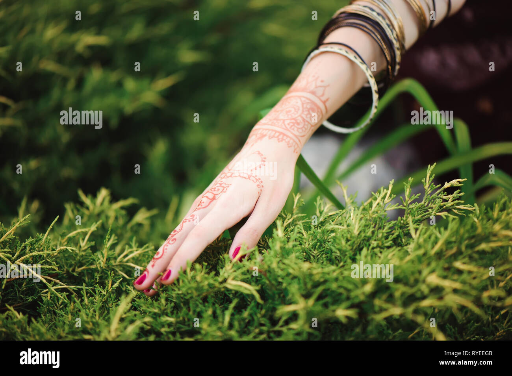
- Estimate the camera's range to the bangle near (368, 75). Roughly is fine.
- about 12 inches
